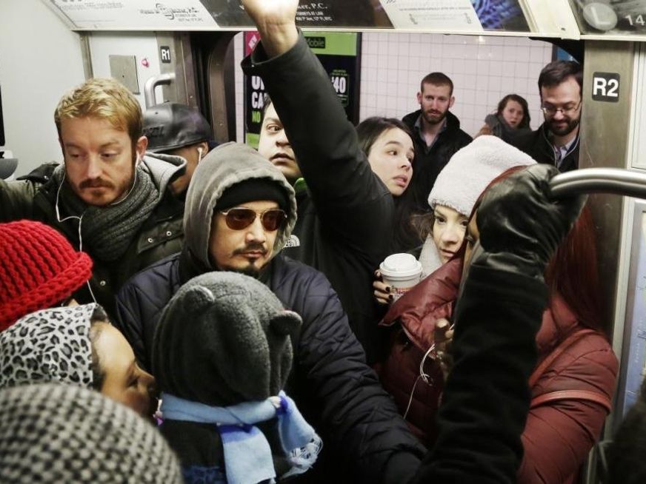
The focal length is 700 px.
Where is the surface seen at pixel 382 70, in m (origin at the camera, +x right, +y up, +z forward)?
(0.50, 1.44, 5.87)

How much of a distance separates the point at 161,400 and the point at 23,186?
1549 mm

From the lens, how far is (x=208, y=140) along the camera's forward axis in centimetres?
336

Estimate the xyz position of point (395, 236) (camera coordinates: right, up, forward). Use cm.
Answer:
(29, 2, 278)

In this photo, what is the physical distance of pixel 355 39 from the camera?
5.68 meters

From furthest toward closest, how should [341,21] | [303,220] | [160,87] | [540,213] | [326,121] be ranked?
[160,87] → [341,21] → [303,220] → [326,121] → [540,213]

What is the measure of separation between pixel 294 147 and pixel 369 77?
4.32 meters

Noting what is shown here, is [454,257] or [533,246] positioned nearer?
[533,246]

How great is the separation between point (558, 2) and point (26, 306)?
1.69 m

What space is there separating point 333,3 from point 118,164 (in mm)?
1228

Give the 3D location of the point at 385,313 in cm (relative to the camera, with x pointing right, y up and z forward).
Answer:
(19, -22, 217)

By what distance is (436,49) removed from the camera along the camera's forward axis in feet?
18.9

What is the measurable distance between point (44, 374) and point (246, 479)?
0.34 metres

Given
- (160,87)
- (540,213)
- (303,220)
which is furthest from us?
(160,87)

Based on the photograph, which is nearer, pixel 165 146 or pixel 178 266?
pixel 178 266

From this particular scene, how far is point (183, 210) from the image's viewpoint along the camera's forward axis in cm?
227

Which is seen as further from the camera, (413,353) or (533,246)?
(413,353)

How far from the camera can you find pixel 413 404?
1776 millimetres

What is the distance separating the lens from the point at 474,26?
2439mm

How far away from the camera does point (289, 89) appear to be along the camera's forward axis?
1.64 m

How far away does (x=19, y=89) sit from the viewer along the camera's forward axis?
453 centimetres

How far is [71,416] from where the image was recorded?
659 millimetres

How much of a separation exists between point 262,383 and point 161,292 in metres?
0.77
